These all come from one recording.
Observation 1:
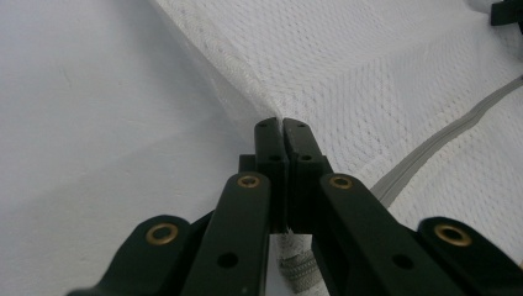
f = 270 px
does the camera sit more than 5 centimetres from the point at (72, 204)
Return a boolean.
True
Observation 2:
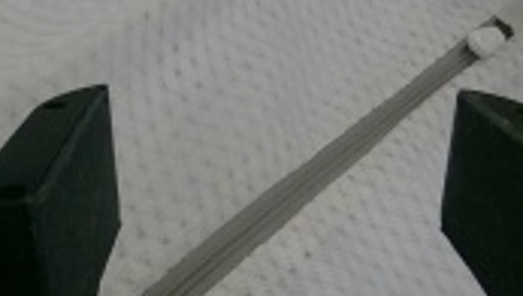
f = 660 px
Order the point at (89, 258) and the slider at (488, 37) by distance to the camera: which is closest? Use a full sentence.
Comparing how far the point at (89, 258) and the slider at (488, 37) are from the camera, the nearer is the point at (89, 258).
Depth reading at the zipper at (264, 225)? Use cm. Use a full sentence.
The range from the camera to the zipper at (264, 225) is 18.9 centimetres.
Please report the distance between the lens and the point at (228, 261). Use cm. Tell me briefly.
The point at (228, 261) sits 18.0 centimetres from the camera.
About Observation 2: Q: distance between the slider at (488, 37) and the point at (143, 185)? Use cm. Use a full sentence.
The slider at (488, 37) and the point at (143, 185) are 14.5 centimetres apart.
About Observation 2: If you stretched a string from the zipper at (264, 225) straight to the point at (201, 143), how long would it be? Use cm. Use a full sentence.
In the real scene, the zipper at (264, 225) and the point at (201, 143) are separated by 3.1 centimetres, point to point.
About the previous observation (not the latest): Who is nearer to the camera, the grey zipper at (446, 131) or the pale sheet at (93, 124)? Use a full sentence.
For the grey zipper at (446, 131) versus the pale sheet at (93, 124), closer to the camera is the pale sheet.
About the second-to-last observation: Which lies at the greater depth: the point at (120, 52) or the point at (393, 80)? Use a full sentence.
Comparing how far the point at (120, 52) and the point at (393, 80) are from the camera, the farther is the point at (393, 80).
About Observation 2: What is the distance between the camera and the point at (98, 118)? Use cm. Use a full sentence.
From where the picture was taken, the point at (98, 118) is about 10.2 centimetres away.
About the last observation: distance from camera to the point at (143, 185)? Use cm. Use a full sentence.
In camera coordinates, the point at (143, 185) has a depth of 18.1 centimetres.
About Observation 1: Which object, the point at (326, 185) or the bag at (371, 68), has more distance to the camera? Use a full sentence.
Depth comparison of the point at (326, 185) and the bag at (371, 68): the farther is the bag at (371, 68).
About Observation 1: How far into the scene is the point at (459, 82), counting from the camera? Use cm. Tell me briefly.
The point at (459, 82) is at a depth of 23.6 centimetres.
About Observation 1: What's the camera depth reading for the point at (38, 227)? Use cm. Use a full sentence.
The distance between the lens and the point at (38, 227) is 9.5 centimetres.
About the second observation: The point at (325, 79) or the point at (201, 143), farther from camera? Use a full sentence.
Between the point at (201, 143) and the point at (325, 79), the one that lies farther from the camera is the point at (325, 79).
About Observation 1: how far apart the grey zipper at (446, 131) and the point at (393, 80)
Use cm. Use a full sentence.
As the crow flies, the grey zipper at (446, 131) to the point at (393, 80) is 5.7 centimetres.
